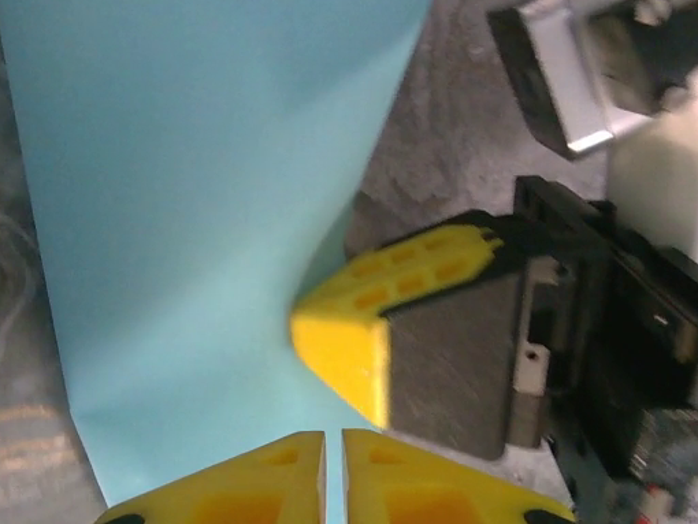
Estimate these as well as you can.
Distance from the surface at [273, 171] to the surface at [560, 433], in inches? 4in
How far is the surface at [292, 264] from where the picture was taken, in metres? 0.17m
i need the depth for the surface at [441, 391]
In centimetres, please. 15cm
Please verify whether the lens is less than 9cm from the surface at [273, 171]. No
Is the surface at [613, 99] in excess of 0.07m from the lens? Yes
